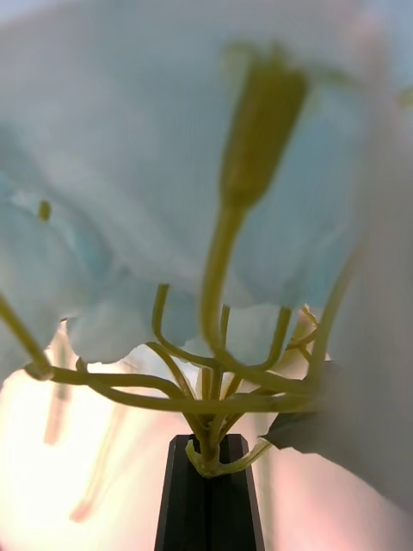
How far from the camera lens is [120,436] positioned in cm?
33.8

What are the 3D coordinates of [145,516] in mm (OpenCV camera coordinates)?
(-53, 226, 314)

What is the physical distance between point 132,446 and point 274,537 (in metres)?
0.147

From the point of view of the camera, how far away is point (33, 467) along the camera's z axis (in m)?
0.393

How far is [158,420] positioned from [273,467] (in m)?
0.112

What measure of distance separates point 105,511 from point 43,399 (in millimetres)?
142

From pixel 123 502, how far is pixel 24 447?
15.8 cm

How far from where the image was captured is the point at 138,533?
31.6cm

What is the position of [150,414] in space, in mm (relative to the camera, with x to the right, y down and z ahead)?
(-50, 133, 326)

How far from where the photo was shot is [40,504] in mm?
381

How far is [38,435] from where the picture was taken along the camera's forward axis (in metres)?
0.395

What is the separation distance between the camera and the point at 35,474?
1.280ft

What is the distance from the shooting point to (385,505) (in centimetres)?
22.7

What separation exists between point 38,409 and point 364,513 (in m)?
0.351

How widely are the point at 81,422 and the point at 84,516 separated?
9.3 centimetres

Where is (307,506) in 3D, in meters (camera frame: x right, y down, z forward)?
(0.079, 0.172, 0.250)

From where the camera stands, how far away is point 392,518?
22.5 cm

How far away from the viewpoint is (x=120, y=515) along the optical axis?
0.328m
